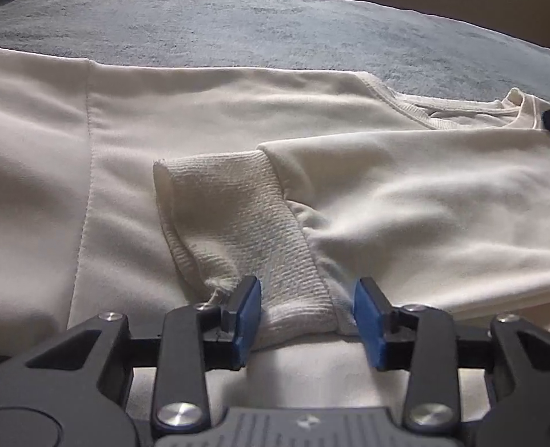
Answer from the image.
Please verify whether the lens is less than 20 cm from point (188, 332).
yes

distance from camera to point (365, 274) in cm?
about 17.3 cm

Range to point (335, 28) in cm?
about 44.2 cm

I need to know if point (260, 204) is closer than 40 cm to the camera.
yes

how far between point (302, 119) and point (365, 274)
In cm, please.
about 13.0 cm

